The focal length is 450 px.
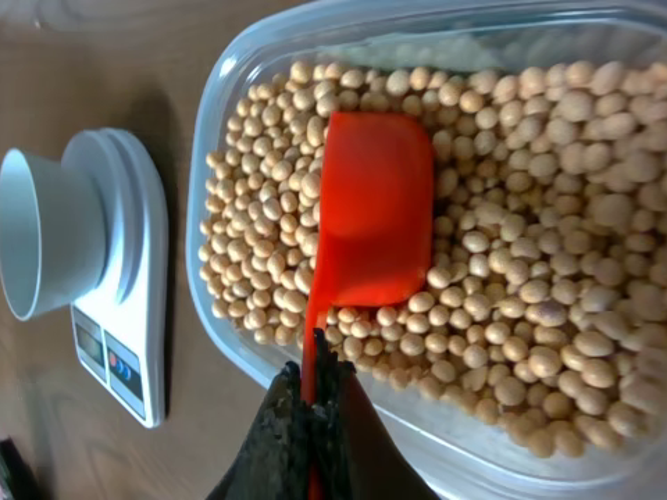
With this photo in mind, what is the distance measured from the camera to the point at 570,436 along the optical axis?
0.104 m

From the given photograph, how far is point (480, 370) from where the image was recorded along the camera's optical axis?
12.4cm

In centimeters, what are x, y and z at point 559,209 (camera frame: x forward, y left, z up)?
(11.7, -5.7, 1.0)

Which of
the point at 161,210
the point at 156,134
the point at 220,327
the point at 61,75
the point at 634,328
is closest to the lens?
the point at 634,328

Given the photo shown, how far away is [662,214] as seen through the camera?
10.0cm

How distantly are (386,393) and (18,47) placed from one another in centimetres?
67.1

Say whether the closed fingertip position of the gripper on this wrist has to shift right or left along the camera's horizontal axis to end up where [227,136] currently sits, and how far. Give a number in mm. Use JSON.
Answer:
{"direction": "left", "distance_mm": 32}

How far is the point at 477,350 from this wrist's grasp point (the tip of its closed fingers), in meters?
0.055

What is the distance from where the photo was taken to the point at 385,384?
13.6 cm

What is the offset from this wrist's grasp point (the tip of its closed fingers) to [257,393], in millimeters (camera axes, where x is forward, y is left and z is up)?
(172, 38, -51)

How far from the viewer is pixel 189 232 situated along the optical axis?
6.64 inches

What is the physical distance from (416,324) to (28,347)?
2.145ft

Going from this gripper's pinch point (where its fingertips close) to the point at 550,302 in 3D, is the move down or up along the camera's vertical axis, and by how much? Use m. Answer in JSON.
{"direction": "up", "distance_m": 0.021}

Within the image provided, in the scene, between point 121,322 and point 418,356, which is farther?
point 121,322

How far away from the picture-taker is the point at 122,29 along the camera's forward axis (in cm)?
35.7

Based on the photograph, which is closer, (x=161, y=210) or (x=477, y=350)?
(x=477, y=350)

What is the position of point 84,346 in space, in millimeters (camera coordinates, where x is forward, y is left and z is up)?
(404, 233, -90)

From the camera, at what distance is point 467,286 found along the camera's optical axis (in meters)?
0.128

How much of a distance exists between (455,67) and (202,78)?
0.209m

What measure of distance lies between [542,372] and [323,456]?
6.9 cm

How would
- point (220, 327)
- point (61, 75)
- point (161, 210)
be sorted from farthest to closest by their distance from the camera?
point (61, 75), point (161, 210), point (220, 327)

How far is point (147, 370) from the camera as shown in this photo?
318mm

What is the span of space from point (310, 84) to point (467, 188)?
0.064 m

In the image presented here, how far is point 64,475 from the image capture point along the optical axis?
521 millimetres

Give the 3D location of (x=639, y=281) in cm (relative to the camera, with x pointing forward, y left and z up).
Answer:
(10.4, -6.8, -0.7)

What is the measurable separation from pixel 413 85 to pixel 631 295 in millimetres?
79

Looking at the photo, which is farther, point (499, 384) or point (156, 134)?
point (156, 134)
